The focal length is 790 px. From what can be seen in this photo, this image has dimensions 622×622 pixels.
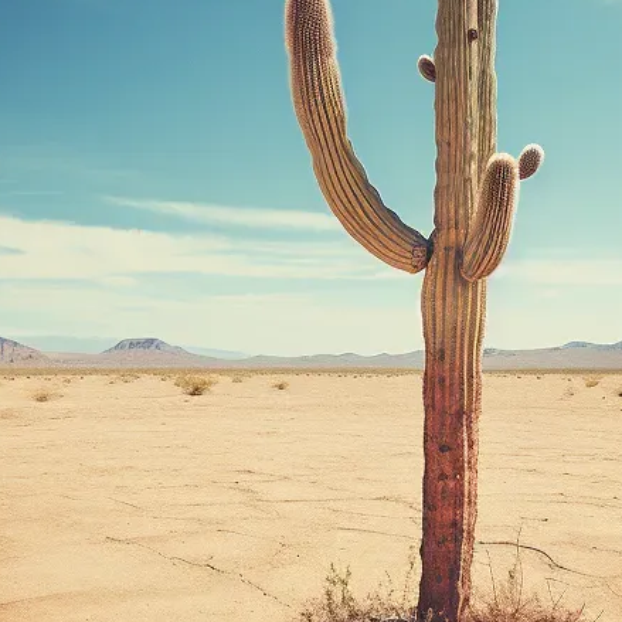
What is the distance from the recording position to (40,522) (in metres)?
7.86

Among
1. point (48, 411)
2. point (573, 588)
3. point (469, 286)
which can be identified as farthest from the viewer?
point (48, 411)

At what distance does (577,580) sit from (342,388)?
91.2 ft

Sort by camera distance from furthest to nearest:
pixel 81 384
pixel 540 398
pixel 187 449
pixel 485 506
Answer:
1. pixel 81 384
2. pixel 540 398
3. pixel 187 449
4. pixel 485 506

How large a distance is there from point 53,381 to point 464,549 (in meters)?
36.1

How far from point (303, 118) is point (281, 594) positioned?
3190mm

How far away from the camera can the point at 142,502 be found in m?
8.59

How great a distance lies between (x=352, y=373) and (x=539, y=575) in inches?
2076

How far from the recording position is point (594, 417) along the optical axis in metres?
17.7

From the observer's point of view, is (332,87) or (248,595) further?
(248,595)

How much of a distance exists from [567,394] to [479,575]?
22481mm

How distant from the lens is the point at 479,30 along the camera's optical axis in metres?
4.43

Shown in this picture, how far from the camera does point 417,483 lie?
9211 mm

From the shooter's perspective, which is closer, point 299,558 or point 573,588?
point 573,588

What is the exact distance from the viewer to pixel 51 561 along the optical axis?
6.59m

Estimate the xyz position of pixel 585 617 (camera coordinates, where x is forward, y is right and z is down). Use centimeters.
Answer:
(488, 172, 188)

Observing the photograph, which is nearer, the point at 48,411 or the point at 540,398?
the point at 48,411

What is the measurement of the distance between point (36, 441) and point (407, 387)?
73.8ft

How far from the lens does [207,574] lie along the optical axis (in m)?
6.15

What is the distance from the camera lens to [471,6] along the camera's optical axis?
4.23 meters

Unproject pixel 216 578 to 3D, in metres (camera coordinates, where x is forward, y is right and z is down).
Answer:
(6.05, -0.62, 1.88)

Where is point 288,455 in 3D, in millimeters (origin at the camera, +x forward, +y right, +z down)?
(11727, -228, 2017)

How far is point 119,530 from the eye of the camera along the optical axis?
7.45m
